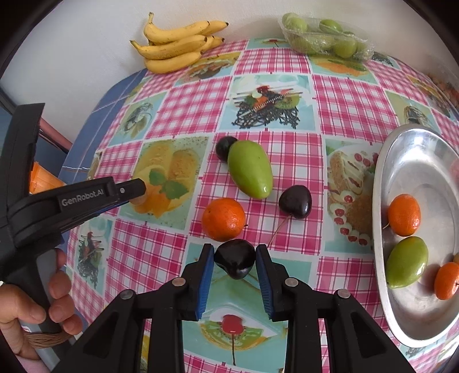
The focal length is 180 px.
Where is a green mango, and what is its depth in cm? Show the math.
Pixel: (249, 165)
Opposite edges: (230, 174), (270, 164)
Size in the image = √((270 − 230)² + (174 − 164)²) = 41 px
True size ≈ 3.4 cm
Distance = focal length × true size / size in the image = 180 × 3.4 / 41 = 14.9 cm
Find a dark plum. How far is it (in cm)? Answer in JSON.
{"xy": [235, 255], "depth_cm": 11.6}
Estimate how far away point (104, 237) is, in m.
0.203
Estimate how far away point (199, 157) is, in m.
0.195
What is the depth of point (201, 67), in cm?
27.4
